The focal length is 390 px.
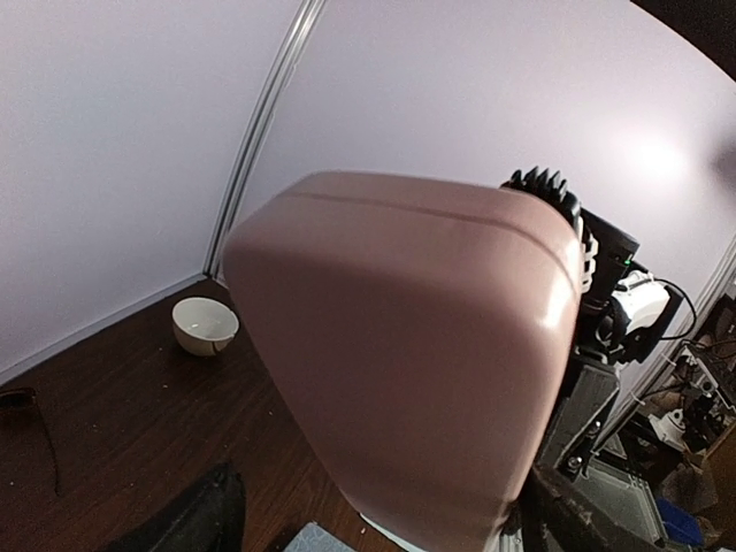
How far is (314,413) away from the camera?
0.094m

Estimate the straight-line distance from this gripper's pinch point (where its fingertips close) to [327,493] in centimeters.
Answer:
46.8

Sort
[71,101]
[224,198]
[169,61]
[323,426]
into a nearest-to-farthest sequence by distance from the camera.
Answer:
[323,426] < [71,101] < [169,61] < [224,198]

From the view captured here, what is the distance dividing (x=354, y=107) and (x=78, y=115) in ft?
1.672

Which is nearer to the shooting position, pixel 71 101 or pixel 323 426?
pixel 323 426

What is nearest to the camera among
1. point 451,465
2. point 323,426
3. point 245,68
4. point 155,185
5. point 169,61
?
point 451,465

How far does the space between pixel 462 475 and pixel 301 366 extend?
0.138 feet

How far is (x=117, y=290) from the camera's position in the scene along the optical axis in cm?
58.4

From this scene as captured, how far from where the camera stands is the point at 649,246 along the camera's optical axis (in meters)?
0.635

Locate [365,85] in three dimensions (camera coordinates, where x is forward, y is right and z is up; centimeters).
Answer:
(69.7, -2.6, 40.0)

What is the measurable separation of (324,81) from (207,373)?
1.978ft

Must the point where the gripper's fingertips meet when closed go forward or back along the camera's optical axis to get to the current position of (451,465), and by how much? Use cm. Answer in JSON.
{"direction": "back", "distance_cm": 1.8}

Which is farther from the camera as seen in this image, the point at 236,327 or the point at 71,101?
the point at 236,327

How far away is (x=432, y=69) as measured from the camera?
2.151 ft

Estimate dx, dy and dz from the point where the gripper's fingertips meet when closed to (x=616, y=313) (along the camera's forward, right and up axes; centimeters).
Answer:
(18.8, 19.8, 3.2)

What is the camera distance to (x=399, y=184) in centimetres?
6.4

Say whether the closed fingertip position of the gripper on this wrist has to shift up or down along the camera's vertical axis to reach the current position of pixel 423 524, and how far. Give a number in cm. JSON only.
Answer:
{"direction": "down", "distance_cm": 2.6}

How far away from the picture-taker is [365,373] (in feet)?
0.225

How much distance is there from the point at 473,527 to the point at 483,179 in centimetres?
68.0

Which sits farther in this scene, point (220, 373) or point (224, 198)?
point (224, 198)

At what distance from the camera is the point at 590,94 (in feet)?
1.937

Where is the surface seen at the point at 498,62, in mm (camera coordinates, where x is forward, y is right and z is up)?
(621, 226, 422)

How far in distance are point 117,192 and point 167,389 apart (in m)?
0.312

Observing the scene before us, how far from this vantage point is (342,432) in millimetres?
93

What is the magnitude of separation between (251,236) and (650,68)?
0.832m

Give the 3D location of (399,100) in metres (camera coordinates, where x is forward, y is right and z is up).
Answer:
(0.689, 0.042, 0.361)

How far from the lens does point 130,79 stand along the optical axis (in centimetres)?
40.4
